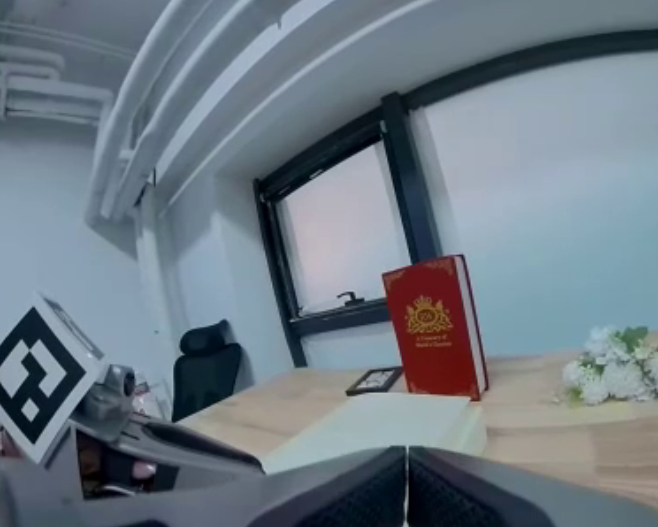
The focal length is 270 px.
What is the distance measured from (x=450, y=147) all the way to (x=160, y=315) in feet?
6.16

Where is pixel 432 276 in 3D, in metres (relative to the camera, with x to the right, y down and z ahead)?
(0.179, 0.020, 0.445)

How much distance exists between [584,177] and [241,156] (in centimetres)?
149.9

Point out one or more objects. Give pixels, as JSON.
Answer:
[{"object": "case", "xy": [377, 421]}]

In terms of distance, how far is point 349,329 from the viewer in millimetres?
1312

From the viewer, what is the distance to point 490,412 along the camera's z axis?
32.7cm

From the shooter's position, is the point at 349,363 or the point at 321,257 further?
the point at 321,257

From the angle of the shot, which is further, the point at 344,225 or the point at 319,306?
the point at 319,306

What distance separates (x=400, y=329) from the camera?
1.690 ft

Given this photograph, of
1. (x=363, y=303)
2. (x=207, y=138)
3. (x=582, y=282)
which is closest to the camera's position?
(x=582, y=282)

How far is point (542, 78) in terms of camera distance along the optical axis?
74.8 centimetres

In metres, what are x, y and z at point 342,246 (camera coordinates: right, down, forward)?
(0.064, -0.084, 1.357)

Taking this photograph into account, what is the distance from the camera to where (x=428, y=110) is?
105.5 centimetres

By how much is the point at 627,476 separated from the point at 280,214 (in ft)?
5.59

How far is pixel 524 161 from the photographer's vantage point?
0.81 meters

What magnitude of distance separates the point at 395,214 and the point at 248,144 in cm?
77.1

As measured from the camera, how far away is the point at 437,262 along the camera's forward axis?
1.425 ft

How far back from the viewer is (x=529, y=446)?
0.22 m
